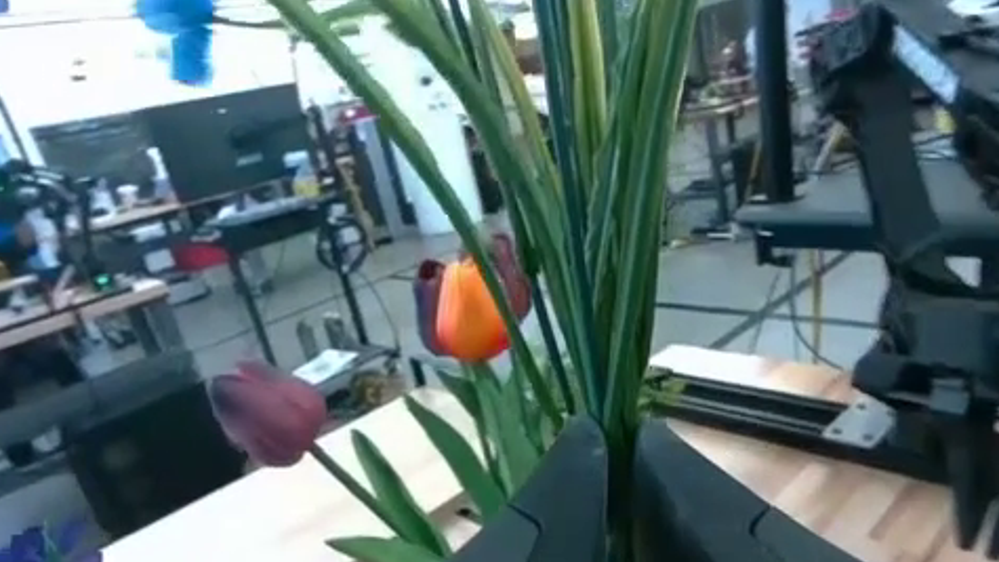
Prompt: How wide must the gripper open to fit around the bloom at (266, 405)? Answer in a sentence.
Response: Width-wise, the bloom at (266, 405) comes in at 1.3 inches.

Prompt: Compute the real length of the bloom at (266, 405). Answer in a sentence.
Response: The physical length of the bloom at (266, 405) comes to roughly 1.8 inches.

Prompt: Where along the depth axis is the bloom at (266, 405), counting from the camera? Answer in a sentence.
Response: Seen from the camera, the bloom at (266, 405) lies at a depth of 10.4 inches.

